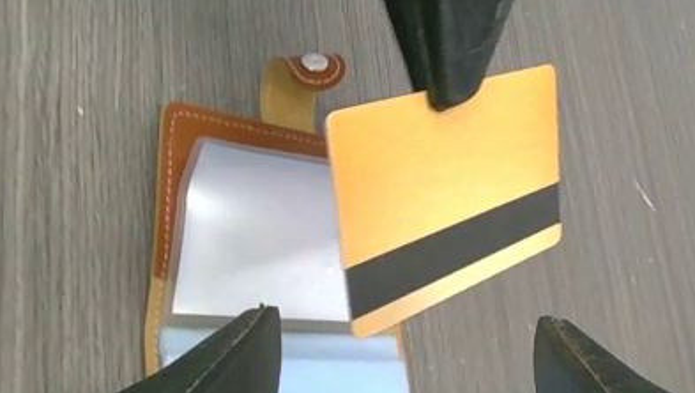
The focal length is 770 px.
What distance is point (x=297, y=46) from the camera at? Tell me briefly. 32.3 centimetres or so.
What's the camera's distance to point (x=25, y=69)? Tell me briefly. Somewhere near 25.3 centimetres.
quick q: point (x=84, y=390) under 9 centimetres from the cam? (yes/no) No.
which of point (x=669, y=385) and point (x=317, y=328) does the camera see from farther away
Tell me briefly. Point (x=669, y=385) sits farther back.
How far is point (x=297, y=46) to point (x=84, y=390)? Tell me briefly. Roughly 16.1 centimetres.
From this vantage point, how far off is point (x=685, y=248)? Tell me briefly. The depth is 45.5 centimetres.
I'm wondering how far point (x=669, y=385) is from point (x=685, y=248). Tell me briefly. 9.6 centimetres
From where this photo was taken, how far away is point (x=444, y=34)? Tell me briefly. That's 17.5 centimetres.
